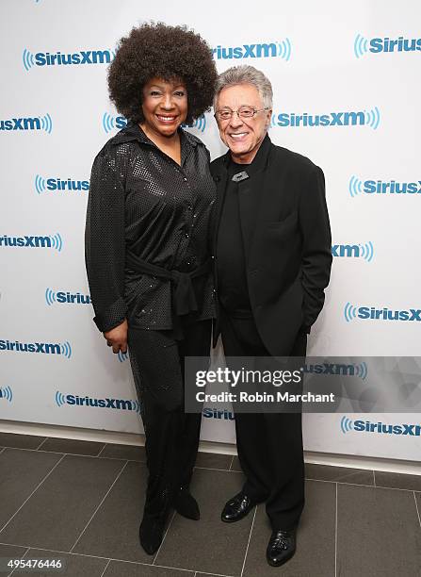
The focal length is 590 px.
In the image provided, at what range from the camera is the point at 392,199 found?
2.23 metres

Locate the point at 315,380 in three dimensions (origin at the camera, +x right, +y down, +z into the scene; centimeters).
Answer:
(45, 40, 254)

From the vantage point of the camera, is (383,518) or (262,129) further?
(383,518)

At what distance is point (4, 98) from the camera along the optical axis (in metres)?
2.45

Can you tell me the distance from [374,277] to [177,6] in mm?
1276

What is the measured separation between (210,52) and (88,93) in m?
0.60

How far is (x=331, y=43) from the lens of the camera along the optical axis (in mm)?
2113

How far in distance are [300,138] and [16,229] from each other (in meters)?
1.30

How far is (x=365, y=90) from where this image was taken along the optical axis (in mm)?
2135

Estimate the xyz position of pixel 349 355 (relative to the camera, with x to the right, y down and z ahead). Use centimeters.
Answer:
(58, 28, 246)

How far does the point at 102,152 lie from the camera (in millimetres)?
1874

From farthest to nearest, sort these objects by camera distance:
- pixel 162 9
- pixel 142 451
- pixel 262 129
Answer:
pixel 142 451, pixel 162 9, pixel 262 129

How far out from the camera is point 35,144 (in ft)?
8.12

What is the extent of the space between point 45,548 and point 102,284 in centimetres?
103

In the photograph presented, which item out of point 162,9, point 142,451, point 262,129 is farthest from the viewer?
point 142,451

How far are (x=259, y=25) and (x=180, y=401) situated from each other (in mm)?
1385

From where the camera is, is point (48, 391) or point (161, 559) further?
point (48, 391)

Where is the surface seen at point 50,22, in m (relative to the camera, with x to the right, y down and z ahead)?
(-0.63, -1.05, 2.32)

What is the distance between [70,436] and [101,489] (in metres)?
0.50

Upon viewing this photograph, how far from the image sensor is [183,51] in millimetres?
1853

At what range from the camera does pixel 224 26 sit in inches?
85.7

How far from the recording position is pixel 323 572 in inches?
79.5

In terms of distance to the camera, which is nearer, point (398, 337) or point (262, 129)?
point (262, 129)
